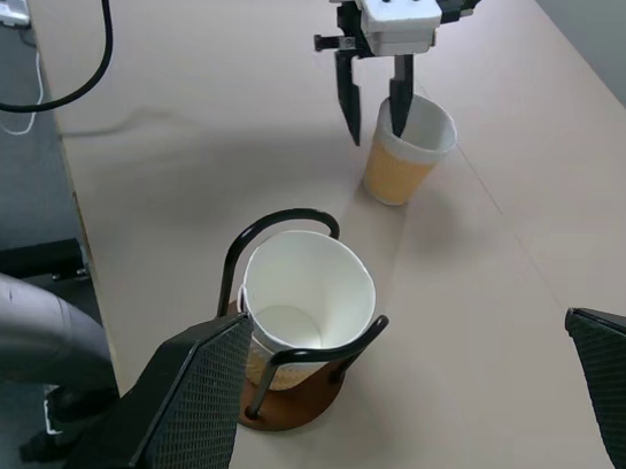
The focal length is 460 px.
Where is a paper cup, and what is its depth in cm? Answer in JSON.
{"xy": [401, 161], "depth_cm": 40.1}
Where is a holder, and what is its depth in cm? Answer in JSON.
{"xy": [270, 410], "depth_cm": 31.7}
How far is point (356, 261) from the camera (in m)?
0.27
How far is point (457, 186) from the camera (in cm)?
50.4
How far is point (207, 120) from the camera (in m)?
0.42
